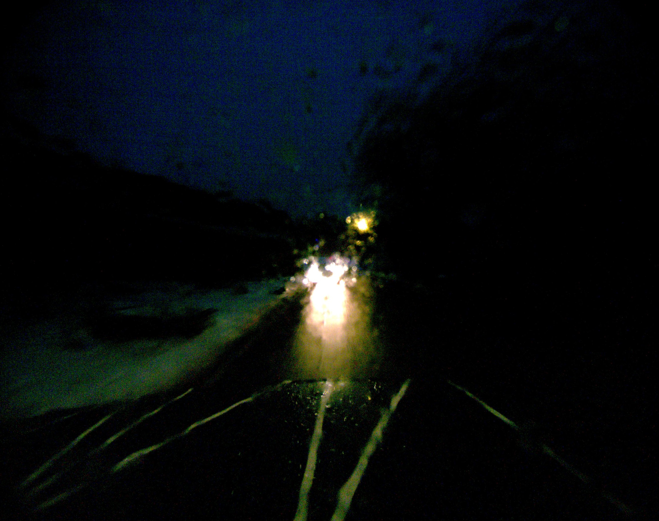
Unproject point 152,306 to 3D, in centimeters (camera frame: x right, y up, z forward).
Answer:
(-627, -151, 813)

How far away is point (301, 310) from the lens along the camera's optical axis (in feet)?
26.2

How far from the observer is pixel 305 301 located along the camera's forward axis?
32.1ft

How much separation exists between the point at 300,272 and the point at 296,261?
1.62m

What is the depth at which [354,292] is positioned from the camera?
31.8 ft

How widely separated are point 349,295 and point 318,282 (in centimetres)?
766

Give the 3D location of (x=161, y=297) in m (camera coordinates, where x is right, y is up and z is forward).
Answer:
(-7.18, -1.47, 9.79)

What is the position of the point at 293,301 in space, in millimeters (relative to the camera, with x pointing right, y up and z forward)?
(-1583, -1621, 9720)

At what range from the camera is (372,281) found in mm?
14693

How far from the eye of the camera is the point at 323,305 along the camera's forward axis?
879 centimetres

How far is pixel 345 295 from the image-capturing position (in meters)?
9.16

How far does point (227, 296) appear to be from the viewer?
10.7 metres

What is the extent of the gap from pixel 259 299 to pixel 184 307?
9.01 feet

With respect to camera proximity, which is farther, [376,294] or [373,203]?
[373,203]

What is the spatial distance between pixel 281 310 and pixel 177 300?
4.38 meters

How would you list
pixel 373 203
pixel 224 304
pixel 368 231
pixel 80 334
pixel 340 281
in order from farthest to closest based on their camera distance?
pixel 368 231
pixel 340 281
pixel 373 203
pixel 224 304
pixel 80 334

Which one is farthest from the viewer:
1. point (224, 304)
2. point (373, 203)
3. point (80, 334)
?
point (373, 203)

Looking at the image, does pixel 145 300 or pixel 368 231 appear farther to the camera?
pixel 368 231

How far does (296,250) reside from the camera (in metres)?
29.3

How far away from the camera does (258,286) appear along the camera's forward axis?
14464mm

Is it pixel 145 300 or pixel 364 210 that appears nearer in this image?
pixel 145 300

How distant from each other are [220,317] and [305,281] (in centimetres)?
1231

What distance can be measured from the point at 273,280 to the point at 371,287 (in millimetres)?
11973
